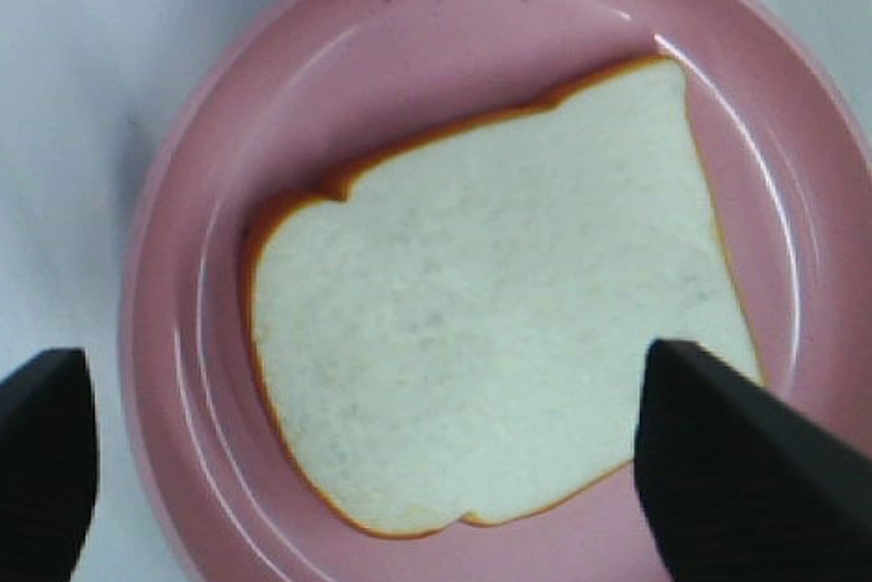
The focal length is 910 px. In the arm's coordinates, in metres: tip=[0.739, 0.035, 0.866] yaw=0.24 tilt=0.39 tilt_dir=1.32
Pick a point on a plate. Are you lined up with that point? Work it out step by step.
Plate: at (452, 21)
Where the gripper would land: (271, 284)
Offset right in the image: about 0.051 m
Offset up in the image: about 0.070 m
Image right, in the arm's axes = (cos(yaw), sin(yaw)) = (cos(0.24), sin(0.24)) = (0.971, 0.238)
Image up, in the arm's axes = (-sin(yaw), cos(yaw)) = (-0.238, 0.971)
Move = offset right * image right + offset up * image up = 0.051 * (0.971, 0.238) + 0.070 * (-0.238, 0.971) = (0.033, 0.080) m
Goal = tip + move = (0.739, 0.035) + (0.033, 0.080) = (0.772, 0.115) m
Distance to move = sqrt(0.033^2 + 0.080^2) = 0.087 m
Lined up (within 0.02 m)? 0.087 >= 0.02, so no
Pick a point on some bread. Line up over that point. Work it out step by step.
Bread: at (462, 302)
Where the gripper would land: (271, 284)
Offset right in the image: about 0.048 m
Offset up in the image: about -0.005 m
Image right, in the arm's axes = (cos(yaw), sin(yaw)) = (cos(0.24), sin(0.24)) = (0.971, 0.238)
Image up, in the arm's axes = (-sin(yaw), cos(yaw)) = (-0.238, 0.971)
Move = offset right * image right + offset up * image up = 0.048 * (0.971, 0.238) + (-0.005) * (-0.238, 0.971) = (0.048, 0.007) m
Goal = tip + move = (0.739, 0.035) + (0.048, 0.007) = (0.787, 0.042) m
Distance to move = sqrt(0.048^2 + 0.007^2) = 0.049 m
Lined up to begin with (within 0.02 m)? 0.049 >= 0.02, so no
